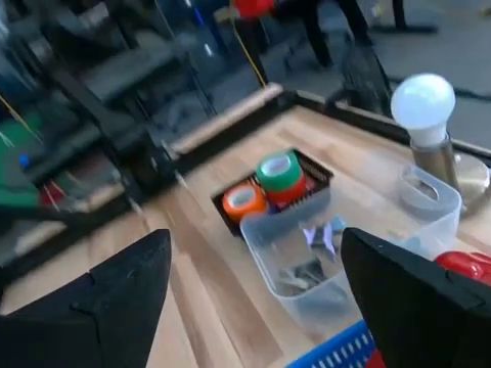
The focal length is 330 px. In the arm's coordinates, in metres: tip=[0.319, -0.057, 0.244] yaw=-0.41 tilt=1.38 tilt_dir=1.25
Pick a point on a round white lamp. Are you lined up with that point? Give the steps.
Round white lamp: at (422, 103)
Where the gripper would land if lowered vertically: below the image
Gap right in the image ≈ 0.147 m
Gap up in the image ≈ 0.239 m
Image right, in the arm's axes = (cos(yaw), sin(yaw)) = (cos(-0.41), sin(-0.41)) = (0.917, -0.399)
Image up, in the arm's axes = (-sin(yaw), cos(yaw)) = (0.399, 0.917)
Move = gap right × image right + gap up × image up = 0.147 × (0.917, -0.399) + 0.239 × (0.399, 0.917) = (0.230, 0.161) m
New position = tip + move = (0.319, -0.057) + (0.230, 0.161) = (0.549, 0.104) m
Distance to move = √(0.230² + 0.161²) = 0.281 m
Lined up (within 0.02 m)? 0.281 ≥ 0.02, so no
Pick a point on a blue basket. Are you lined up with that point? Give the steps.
Blue basket: at (345, 352)
Where the gripper would land if lowered vertically: below the image
Gap right in the image ≈ -0.006 m
Gap up in the image ≈ 0.074 m
Image right, in the arm's axes = (cos(yaw), sin(yaw)) = (cos(-0.41), sin(-0.41)) = (0.917, -0.399)
Image up, in the arm's axes = (-sin(yaw), cos(yaw)) = (0.399, 0.917)
Move = gap right × image right + gap up × image up = -0.006 × (0.917, -0.399) + 0.074 × (0.399, 0.917) = (0.024, 0.070) m
New position = tip + move = (0.319, -0.057) + (0.024, 0.070) = (0.343, 0.013) m
Distance to move = √(0.024² + 0.070²) = 0.074 m
Lined up (within 0.02 m)? 0.074 ≥ 0.02, so no
